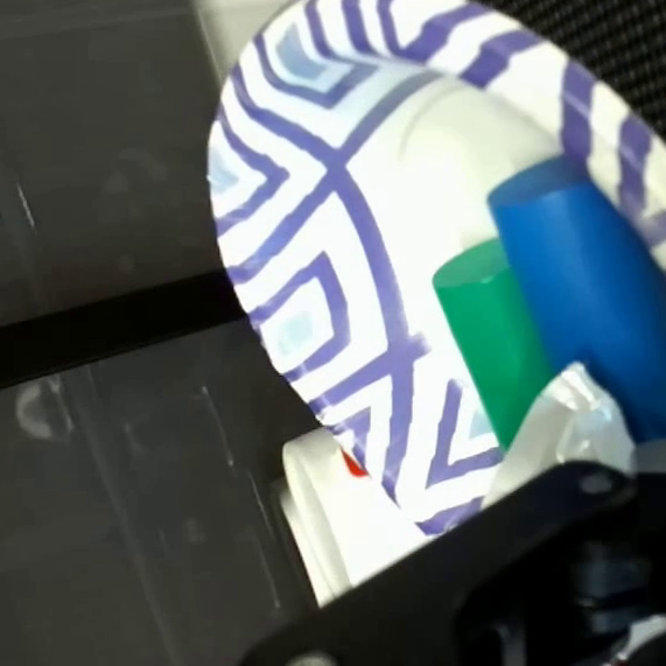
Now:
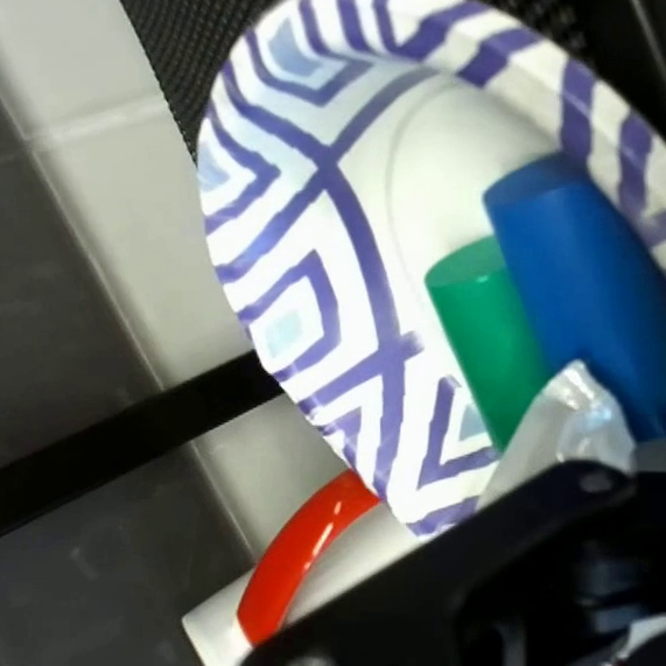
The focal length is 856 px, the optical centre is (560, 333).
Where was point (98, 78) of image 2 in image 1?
out of view
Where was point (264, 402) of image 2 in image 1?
hidden
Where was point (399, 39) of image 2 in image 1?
moved
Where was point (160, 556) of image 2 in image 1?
[250, 405]
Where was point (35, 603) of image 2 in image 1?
[138, 423]
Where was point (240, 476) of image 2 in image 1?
hidden
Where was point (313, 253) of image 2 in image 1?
moved
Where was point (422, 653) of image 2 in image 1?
on the gripper
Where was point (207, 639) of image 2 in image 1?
[306, 466]
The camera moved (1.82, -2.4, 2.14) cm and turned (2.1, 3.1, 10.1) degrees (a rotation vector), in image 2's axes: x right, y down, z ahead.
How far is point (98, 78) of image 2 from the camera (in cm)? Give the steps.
Match in image 1: out of view, so can't triangulate
Estimated depth: about 40.4 cm
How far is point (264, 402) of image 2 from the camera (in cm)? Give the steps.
Match in image 1: hidden, so can't triangulate
Estimated depth: about 42.8 cm
